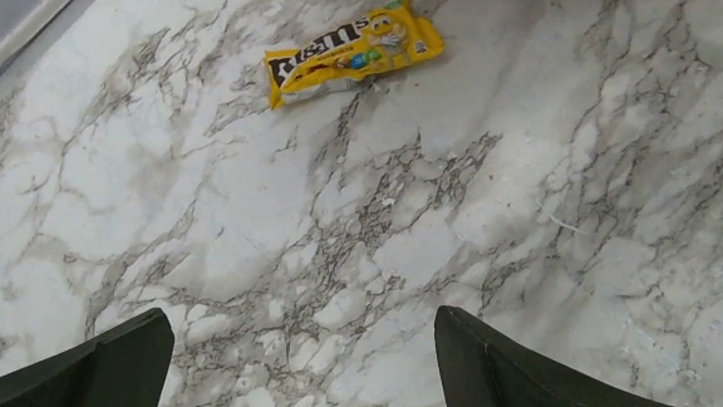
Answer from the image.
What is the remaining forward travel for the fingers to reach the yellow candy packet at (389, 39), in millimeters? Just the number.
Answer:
246
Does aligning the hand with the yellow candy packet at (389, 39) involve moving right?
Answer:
yep
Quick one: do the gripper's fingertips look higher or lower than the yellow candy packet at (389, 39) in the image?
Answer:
lower
